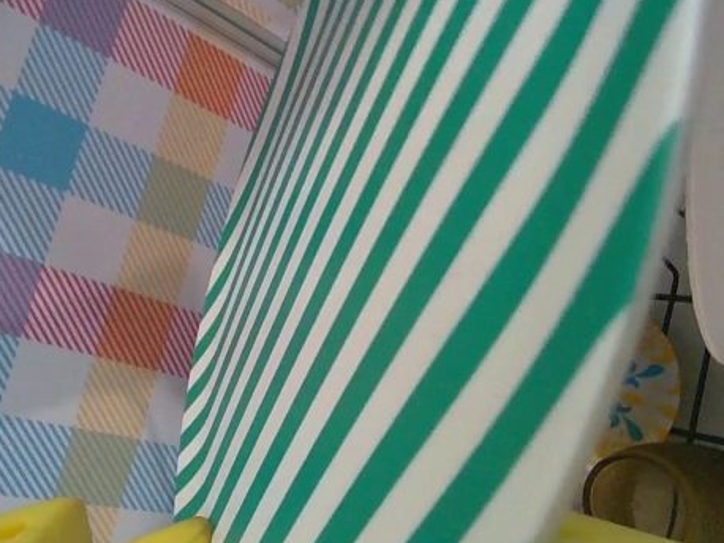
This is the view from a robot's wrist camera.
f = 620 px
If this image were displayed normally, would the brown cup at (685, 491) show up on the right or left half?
Right.
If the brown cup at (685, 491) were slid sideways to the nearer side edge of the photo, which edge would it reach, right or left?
Right.
